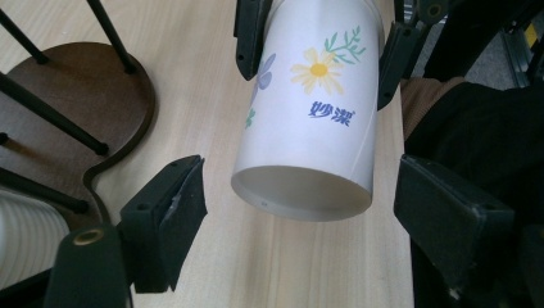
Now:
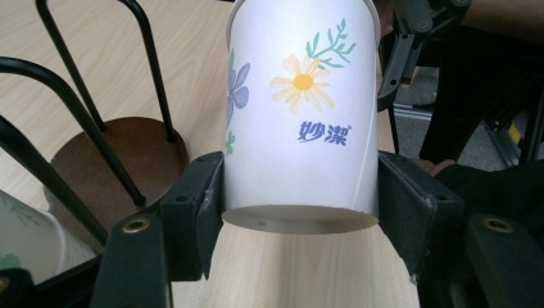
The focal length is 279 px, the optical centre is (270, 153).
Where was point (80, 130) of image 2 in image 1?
[17, 62]
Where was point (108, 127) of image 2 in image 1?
[50, 57]
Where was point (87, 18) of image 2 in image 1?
out of view
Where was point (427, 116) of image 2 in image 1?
hidden
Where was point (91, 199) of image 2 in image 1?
[44, 151]
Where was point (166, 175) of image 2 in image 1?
[128, 116]
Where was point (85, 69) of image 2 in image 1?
out of view
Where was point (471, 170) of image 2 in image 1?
[482, 89]
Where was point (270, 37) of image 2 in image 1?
moved
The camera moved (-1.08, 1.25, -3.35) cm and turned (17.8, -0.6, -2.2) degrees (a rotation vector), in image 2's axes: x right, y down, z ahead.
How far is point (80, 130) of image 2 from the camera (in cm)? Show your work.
Match in image 1: (17, 62)
Lens distortion: small
With the camera's turn undone = (17, 62) rotated by (-17.8, 0.6, 2.2) degrees = (37, 143)
Disparity in x = 37 - 80 = -43 px
Pixels from centre = 37 - 270 = -233 px
Depth = (focal length * move right - pixels from centre * move ahead) / disparity = (279 * (-1.08) - (-233) * (-3.35)) / (-43) = (-301.32 - 780.55) / (-43) = -1081.87 / (-43) = 25.2 cm
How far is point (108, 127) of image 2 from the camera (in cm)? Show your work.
Match in image 1: (50, 57)
Lens distortion: small
With the camera's turn undone = (50, 57) rotated by (-17.8, 0.6, 2.2) degrees = (69, 140)
Disparity in x = 69 - 108 = -39 px
Pixels from centre = 69 - 270 = -201 px
Depth = (focal length * move right - pixels from centre * move ahead) / disparity = (279 * (-1.08) - (-201) * (-3.35)) / (-39) = (-301.32 - 673.35) / (-39) = -974.67 / (-39) = 25.0 cm
